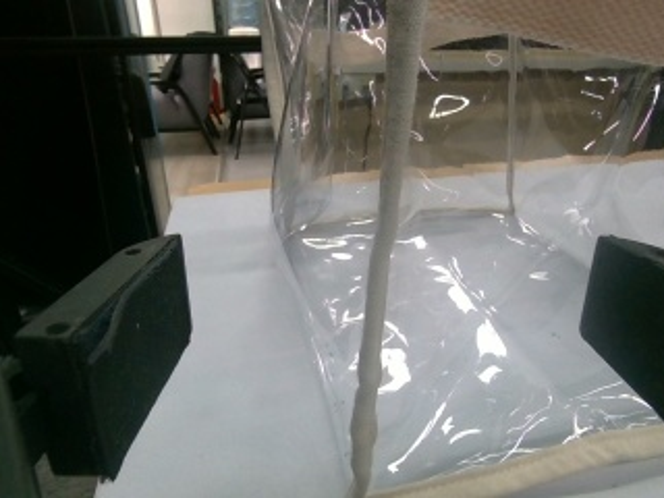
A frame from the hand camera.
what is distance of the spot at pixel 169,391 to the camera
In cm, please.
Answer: 21.2 centimetres
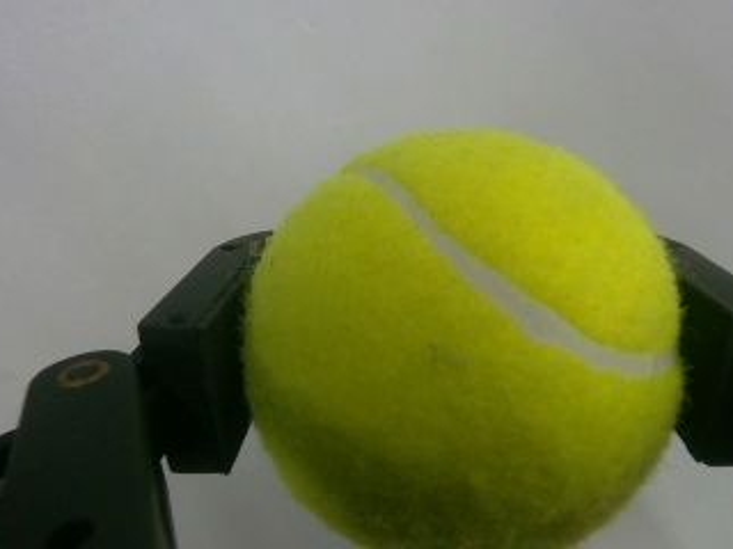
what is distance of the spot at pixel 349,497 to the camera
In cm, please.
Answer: 6.6 centimetres
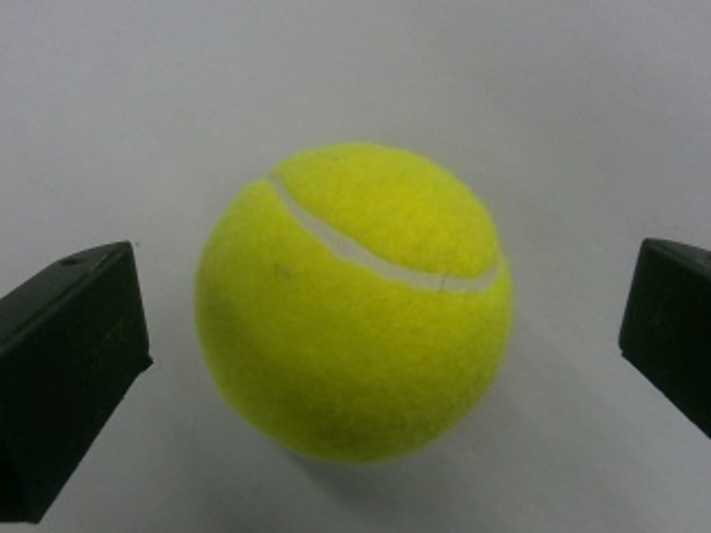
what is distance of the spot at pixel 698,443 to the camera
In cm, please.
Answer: 14.1 centimetres
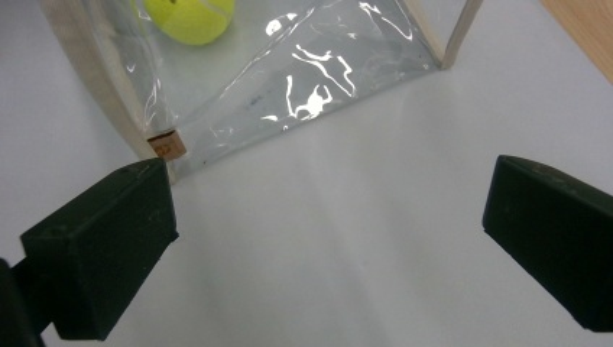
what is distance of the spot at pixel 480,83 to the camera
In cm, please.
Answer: 25.8 centimetres
